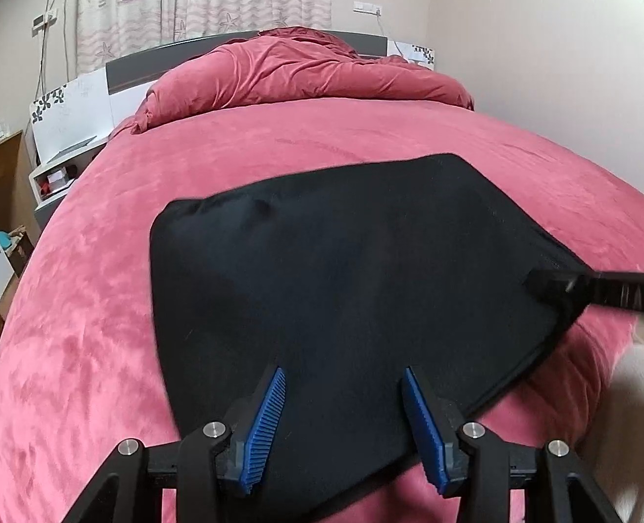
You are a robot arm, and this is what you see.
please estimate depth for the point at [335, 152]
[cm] The depth is 48.4 centimeters.
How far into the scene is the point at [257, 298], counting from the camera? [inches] The camera is 6.2 inches from the point at [257, 298].
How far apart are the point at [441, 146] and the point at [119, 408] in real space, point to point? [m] About 0.660 meters apart.
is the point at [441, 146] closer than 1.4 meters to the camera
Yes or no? yes
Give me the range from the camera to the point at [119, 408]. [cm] 15.4 centimeters from the camera.
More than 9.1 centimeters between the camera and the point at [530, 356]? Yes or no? yes
